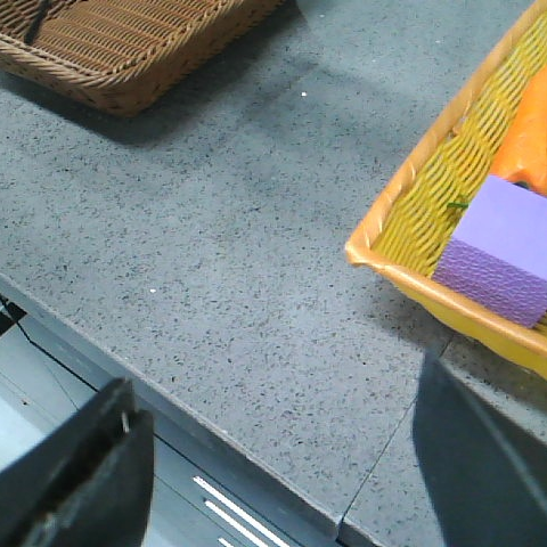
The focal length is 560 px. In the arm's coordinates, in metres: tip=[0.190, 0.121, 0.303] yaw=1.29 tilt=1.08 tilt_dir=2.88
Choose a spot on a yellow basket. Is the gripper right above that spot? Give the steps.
Yellow basket: pixel (401, 236)
Where the gripper would land: below the picture
Gap right in the picture ≈ 0.070 m
Gap up in the picture ≈ 0.178 m
Picture right, in the arm's axes = (cos(yaw), sin(yaw)) = (cos(1.29), sin(1.29)) = (0.277, 0.961)
Picture up, in the arm's axes = (-sin(yaw), cos(yaw)) = (-0.961, 0.277)
Move = gap right × picture right + gap up × picture up = 0.070 × (0.277, 0.961) + 0.178 × (-0.961, 0.277) = (-0.152, 0.117) m
Goal = tip + move = (0.190, 0.121) + (-0.152, 0.117) = (0.038, 0.238) m
Distance to move = √((-0.152)² + 0.117²) = 0.192 m
Lined up (within 0.02 m)? 0.192 ≥ 0.02, so no
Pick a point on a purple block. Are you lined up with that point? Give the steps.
Purple block: pixel (511, 253)
Where the gripper would land: below the picture
Gap right in the picture ≈ 0.118 m
Gap up in the picture ≈ 0.143 m
Picture right, in the arm's axes = (cos(yaw), sin(yaw)) = (cos(1.29), sin(1.29)) = (0.277, 0.961)
Picture up, in the arm's axes = (-sin(yaw), cos(yaw)) = (-0.961, 0.277)
Move = gap right × picture right + gap up × picture up = 0.118 × (0.277, 0.961) + 0.143 × (-0.961, 0.277) = (-0.105, 0.153) m
Goal = tip + move = (0.190, 0.121) + (-0.105, 0.153) = (0.085, 0.274) m
Distance to move = √((-0.105)² + 0.153²) = 0.186 m
Lined up (within 0.02 m)? 0.186 ≥ 0.02, so no
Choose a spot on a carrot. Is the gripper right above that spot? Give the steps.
Carrot: pixel (525, 154)
Where the gripper would land: below the picture
Gap right in the picture ≈ 0.164 m
Gap up in the picture ≈ 0.250 m
Picture right, in the arm's axes = (cos(yaw), sin(yaw)) = (cos(1.29), sin(1.29)) = (0.277, 0.961)
Picture up, in the arm's axes = (-sin(yaw), cos(yaw)) = (-0.961, 0.277)
Move = gap right × picture right + gap up × picture up = 0.164 × (0.277, 0.961) + 0.250 × (-0.961, 0.277) = (-0.195, 0.227) m
Goal = tip + move = (0.190, 0.121) + (-0.195, 0.227) = (-0.005, 0.348) m
Distance to move = √((-0.195)² + 0.227²) = 0.299 m
Lined up (within 0.02 m)? 0.299 ≥ 0.02, so no
